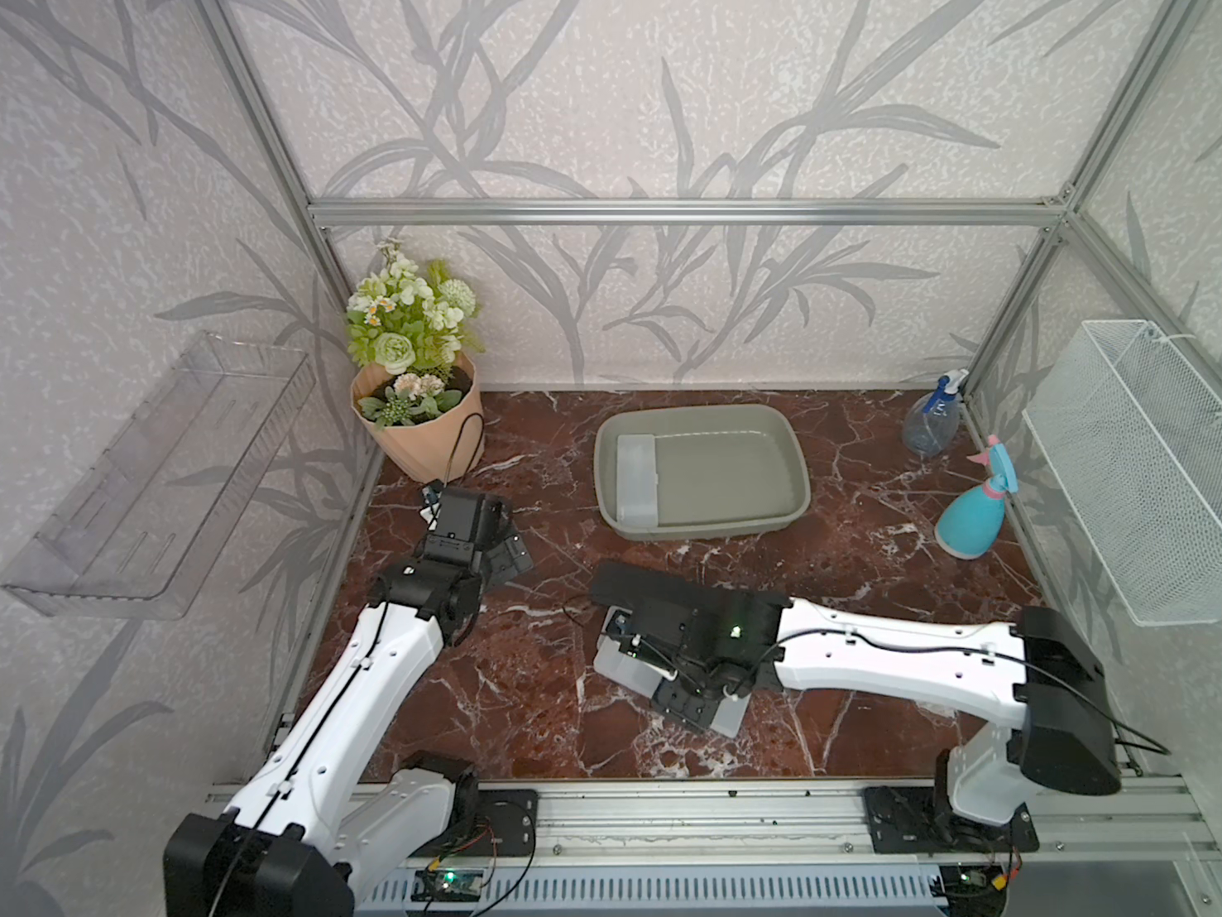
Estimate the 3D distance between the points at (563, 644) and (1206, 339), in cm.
93.4
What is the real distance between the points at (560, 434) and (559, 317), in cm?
22.1
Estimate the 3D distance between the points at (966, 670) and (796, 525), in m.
0.570
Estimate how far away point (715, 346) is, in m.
1.205
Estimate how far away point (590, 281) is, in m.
1.091
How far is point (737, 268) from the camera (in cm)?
107.5
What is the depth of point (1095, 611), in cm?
94.0
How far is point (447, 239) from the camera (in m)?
1.017
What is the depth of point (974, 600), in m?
0.948
